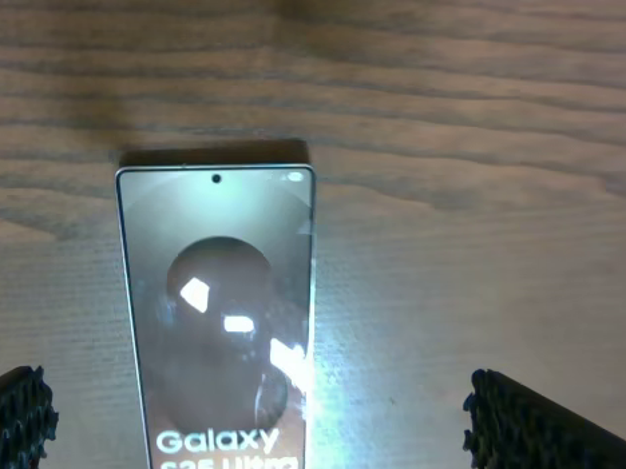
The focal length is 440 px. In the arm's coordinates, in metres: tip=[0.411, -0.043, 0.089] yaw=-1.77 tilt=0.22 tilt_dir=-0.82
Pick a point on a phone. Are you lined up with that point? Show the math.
Phone: pixel (217, 219)
Where the gripper would land: (238, 263)
Offset right in the image ~ -0.009 m
Offset up in the image ~ 0.019 m
Image right, in the arm's axes = (cos(yaw), sin(yaw)) = (cos(-1.77), sin(-1.77)) = (-0.198, -0.980)
Image up, in the arm's axes = (-sin(yaw), cos(yaw)) = (0.980, -0.198)
Move = offset right * image right + offset up * image up = -0.009 * (-0.198, -0.980) + 0.019 * (0.980, -0.198) = (0.020, 0.005) m
New position = tip + move = (0.411, -0.043) + (0.020, 0.005) = (0.431, -0.038) m
Length of the move = sqrt(0.020**2 + 0.005**2) = 0.021 m
Lined up (within 0.02 m)? 0.021 >= 0.02, so no
